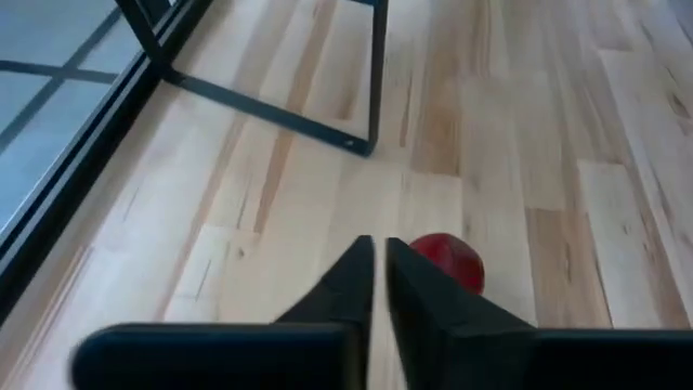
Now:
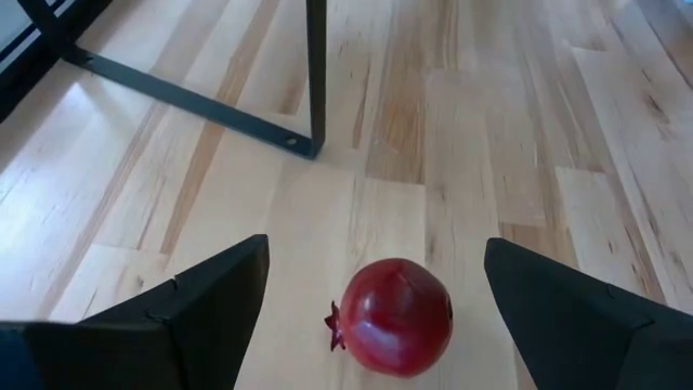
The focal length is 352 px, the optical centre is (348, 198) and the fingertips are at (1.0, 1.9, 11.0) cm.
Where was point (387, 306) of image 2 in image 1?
[434, 265]
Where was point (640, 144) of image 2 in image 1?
[660, 138]
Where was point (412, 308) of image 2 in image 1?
[453, 266]
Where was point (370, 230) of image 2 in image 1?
[417, 213]
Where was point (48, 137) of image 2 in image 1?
[159, 145]
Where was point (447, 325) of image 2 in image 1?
[480, 280]
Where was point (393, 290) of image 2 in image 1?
[439, 255]
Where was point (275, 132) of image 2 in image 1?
[335, 135]
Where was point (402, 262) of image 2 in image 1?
[445, 236]
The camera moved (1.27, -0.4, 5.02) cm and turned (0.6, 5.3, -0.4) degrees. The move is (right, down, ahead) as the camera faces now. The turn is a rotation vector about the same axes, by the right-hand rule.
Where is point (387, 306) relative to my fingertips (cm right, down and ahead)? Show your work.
Match in image 1: (434, 265)
Lens distortion: small
With the camera's turn undone = (434, 265) rotated by (-0.6, -5.3, 0.4) degrees = (400, 268)
Disparity in y = 268 − 306 = -38 px
Pixels from centre = 268 − 198 = 70 px
Depth = (focal length × move down − pixels from centre × move ahead) ÷ disparity = (352 × (-0.4) − 70 × 5.02) ÷ (-38) = (-140.8 − 351.4) ÷ (-38) = -492.2 ÷ (-38) = 13.0 cm
Right of the camera = (x − centre x) × depth ÷ focal length = (387 − 348) × 13.0 ÷ 352 = 1.4 cm
Down from the camera = (y − centre y) × depth ÷ focal length = (306 − 198) × 13.0 ÷ 352 = 4.0 cm
Offset = (right, down, depth) − fingertips = (1.4, 4.0, 13.0) − (1.0, 1.9, 11.0) = (0.4, 2.1, 2.0) cm
Is that point where the fingertips would close? no
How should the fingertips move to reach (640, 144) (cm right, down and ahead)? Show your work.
Match in image 1: (660, 138)
Lens distortion: small
With the camera's turn undone = (660, 138) rotated by (-0.6, -5.3, 0.4) degrees = (606, 148)
Disparity in x = 606 − 640 = -34 px
Pixels from centre = 606 − 348 = 258 px
Depth = (focal length × move right − pixels from centre × move ahead) ÷ disparity = (352 × 1.27 − 258 × 5.02) ÷ (-34) = (447.04 − 1295.16) ÷ (-34) = -848.12 ÷ (-34) = 24.9 cm
Right of the camera ≈ 20.9 cm
Down from the camera ≈ -3.9 cm
Offset = (right, down, depth) − fingertips = (20.9, -3.9, 24.9) − (1.0, 1.9, 11.0) = (19.9, -5.8, 13.9) cm
Is that point where the fingertips would close? no
